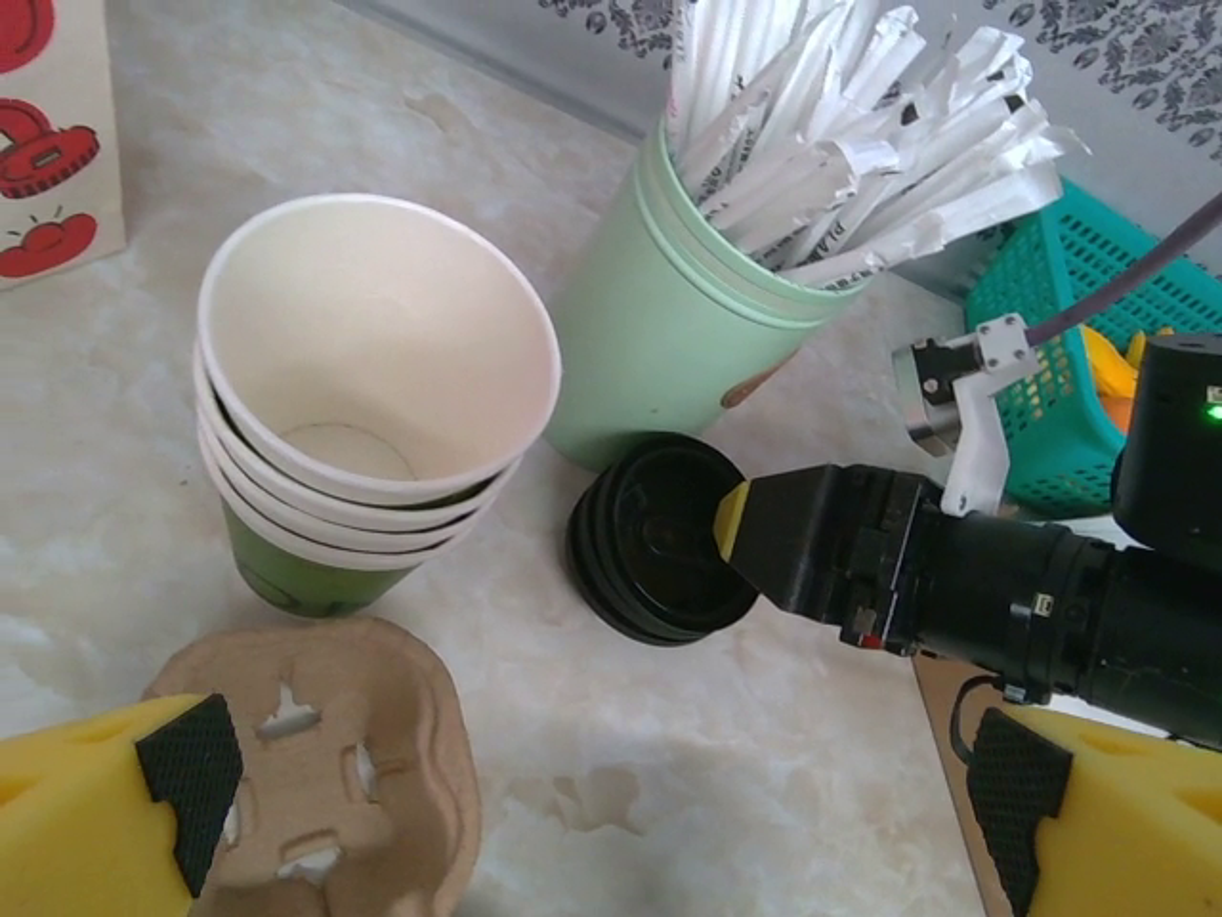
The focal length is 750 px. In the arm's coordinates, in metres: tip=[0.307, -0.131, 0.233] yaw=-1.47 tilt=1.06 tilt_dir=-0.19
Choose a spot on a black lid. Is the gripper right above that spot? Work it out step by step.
Black lid: at (652, 572)
Going straight down, the gripper lands at: (318, 845)
Error right in the picture: about 0.117 m
Error up in the picture: about 0.112 m
Picture right, in the arm's axes = (cos(yaw), sin(yaw)) = (cos(-1.47), sin(-1.47)) = (0.101, -0.995)
Picture up, in the arm's axes = (-sin(yaw), cos(yaw)) = (0.995, 0.101)
Move = error right * picture right + error up * picture up = 0.117 * (0.101, -0.995) + 0.112 * (0.995, 0.101) = (0.123, -0.105) m
New position = tip + move = (0.307, -0.131) + (0.123, -0.105) = (0.430, -0.236) m
Length of the move = sqrt(0.123^2 + (-0.105)^2) = 0.162 m
Lined up (within 0.02 m)? 0.162 >= 0.02, so no
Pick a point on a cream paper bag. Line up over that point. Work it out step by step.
Cream paper bag: at (62, 201)
Going straight down, the gripper lands at: (318, 845)
Error right in the picture: about -0.143 m
Error up in the picture: about 0.213 m
Picture right, in the arm's axes = (cos(yaw), sin(yaw)) = (cos(-1.47), sin(-1.47)) = (0.101, -0.995)
Picture up, in the arm's axes = (-sin(yaw), cos(yaw)) = (0.995, 0.101)
Move = error right * picture right + error up * picture up = -0.143 * (0.101, -0.995) + 0.213 * (0.995, 0.101) = (0.197, 0.164) m
New position = tip + move = (0.307, -0.131) + (0.197, 0.164) = (0.504, 0.033) m
Length of the move = sqrt(0.197^2 + 0.164^2) = 0.256 m
Lined up already (within 0.02 m)? 0.256 >= 0.02, so no
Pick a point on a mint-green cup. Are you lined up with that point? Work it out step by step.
Mint-green cup: at (673, 323)
Going straight down, the gripper lands at: (318, 845)
Error right in the picture: about 0.083 m
Error up in the picture: about 0.182 m
Picture right, in the arm's axes = (cos(yaw), sin(yaw)) = (cos(-1.47), sin(-1.47)) = (0.101, -0.995)
Picture up, in the arm's axes = (-sin(yaw), cos(yaw)) = (0.995, 0.101)
Move = error right * picture right + error up * picture up = 0.083 * (0.101, -0.995) + 0.182 * (0.995, 0.101) = (0.189, -0.064) m
New position = tip + move = (0.307, -0.131) + (0.189, -0.064) = (0.496, -0.195) m
Length of the move = sqrt(0.189^2 + (-0.064)^2) = 0.200 m
Lined up (within 0.02 m)? 0.200 >= 0.02, so no
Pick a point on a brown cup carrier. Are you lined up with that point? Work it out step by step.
Brown cup carrier: at (354, 820)
Going straight down, the gripper lands at: (318, 845)
Error right in the picture: about 0.011 m
Error up in the picture: about 0.009 m
Picture right, in the arm's axes = (cos(yaw), sin(yaw)) = (cos(-1.47), sin(-1.47)) = (0.101, -0.995)
Picture up, in the arm's axes = (-sin(yaw), cos(yaw)) = (0.995, 0.101)
Move = error right * picture right + error up * picture up = 0.011 * (0.101, -0.995) + 0.009 * (0.995, 0.101) = (0.010, -0.010) m
New position = tip + move = (0.307, -0.131) + (0.010, -0.010) = (0.317, -0.141) m
Length of the move = sqrt(0.010^2 + (-0.010)^2) = 0.014 m
Lined up (within 0.02 m)? 0.014 < 0.02, so yes
